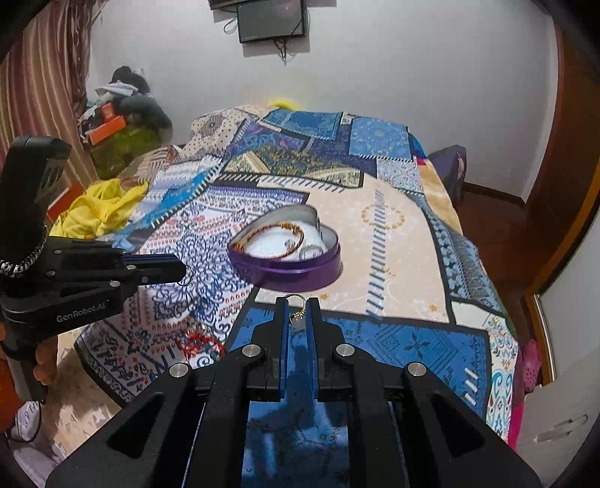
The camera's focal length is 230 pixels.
Determine the distance from the spot at pixel <398, 188> to the patchwork bedspread at <390, 233>. -> ~0.331 m
So how far away from us is the patchwork bedspread at <390, 233> in this picture? -> That's 0.237 m.
How much distance lies between the spot at pixel <485, 203> and the spot at pixel <360, 102>, point to point? -> Just about 1.209 m.
Depth to the spot at pixel <398, 188>, please. -> About 0.504 m.
please estimate depth for the spot at pixel <366, 118> -> 0.684 m from the camera.
I'm trying to figure out how much farther back the spot at pixel <485, 203> is than the spot at pixel <235, 380>. Any idea? -> About 1.234 m further away.
Camera-to-spot at pixel <356, 378> range? -> About 0.064 m.
Work out how far the spot at pixel <360, 102> is from the camera's viewpoint. -> Somewhere near 1.171 m.
